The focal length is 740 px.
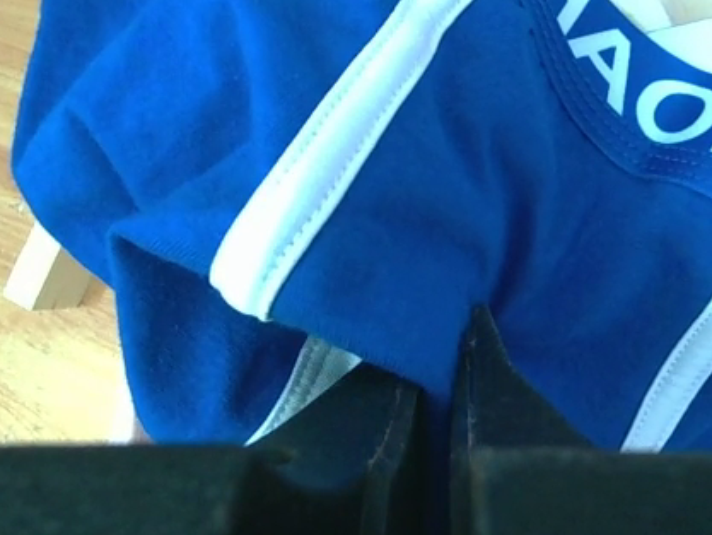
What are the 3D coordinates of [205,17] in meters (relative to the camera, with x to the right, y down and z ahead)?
(-0.024, -0.041, 0.122)

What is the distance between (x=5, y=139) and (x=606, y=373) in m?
0.236

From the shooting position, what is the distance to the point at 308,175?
10.9 cm

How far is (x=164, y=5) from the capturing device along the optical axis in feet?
0.419

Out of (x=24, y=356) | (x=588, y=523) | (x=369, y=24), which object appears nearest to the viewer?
(x=588, y=523)

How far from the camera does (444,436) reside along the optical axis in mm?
95

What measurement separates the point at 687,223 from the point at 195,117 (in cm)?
9.5

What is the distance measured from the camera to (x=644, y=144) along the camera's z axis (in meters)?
0.145

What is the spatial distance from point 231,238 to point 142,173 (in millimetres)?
27

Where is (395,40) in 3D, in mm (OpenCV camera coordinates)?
(7, -37, 117)

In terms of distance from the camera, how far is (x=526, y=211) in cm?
13.1

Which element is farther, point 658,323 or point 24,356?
point 24,356

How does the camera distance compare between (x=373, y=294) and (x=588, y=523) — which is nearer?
(x=588, y=523)

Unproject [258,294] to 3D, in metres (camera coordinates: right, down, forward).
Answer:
(-0.013, 0.004, 0.105)

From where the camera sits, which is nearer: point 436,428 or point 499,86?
point 436,428

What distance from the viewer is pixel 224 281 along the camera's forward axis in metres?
0.107

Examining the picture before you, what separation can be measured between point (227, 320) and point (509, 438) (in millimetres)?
57

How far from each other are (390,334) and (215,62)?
5.2cm

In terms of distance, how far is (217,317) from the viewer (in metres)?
0.123

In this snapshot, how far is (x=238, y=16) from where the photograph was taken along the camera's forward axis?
0.119 metres

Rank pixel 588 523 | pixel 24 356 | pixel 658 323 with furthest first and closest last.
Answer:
pixel 24 356
pixel 658 323
pixel 588 523

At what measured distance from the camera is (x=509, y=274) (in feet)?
0.435
